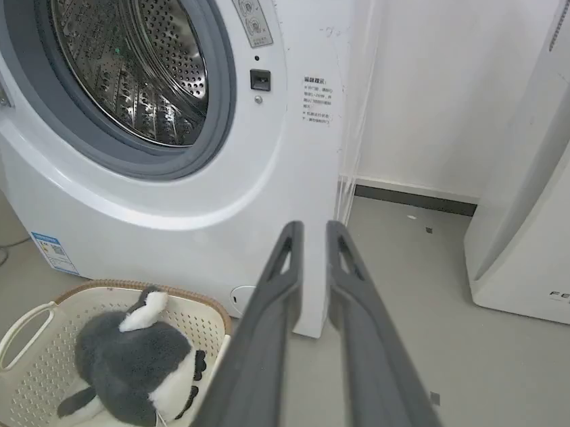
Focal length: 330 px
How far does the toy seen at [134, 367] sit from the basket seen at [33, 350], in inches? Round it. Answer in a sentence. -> The vector from the basket seen at [33, 350] to the toy seen at [134, 367] has a length of 6 inches.
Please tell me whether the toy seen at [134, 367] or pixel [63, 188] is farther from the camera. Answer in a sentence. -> For the toy seen at [134, 367] versus pixel [63, 188], the deeper object is pixel [63, 188].
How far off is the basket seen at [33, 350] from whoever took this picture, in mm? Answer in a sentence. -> Looking through the camera, the basket seen at [33, 350] is about 504 millimeters away.
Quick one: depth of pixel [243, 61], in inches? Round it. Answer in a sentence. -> The estimated depth of pixel [243, 61] from the camera is 14 inches.
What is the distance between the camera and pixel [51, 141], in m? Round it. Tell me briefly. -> The z-distance from the camera to pixel [51, 141] is 0.53 meters.
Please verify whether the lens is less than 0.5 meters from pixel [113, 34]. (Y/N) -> N.
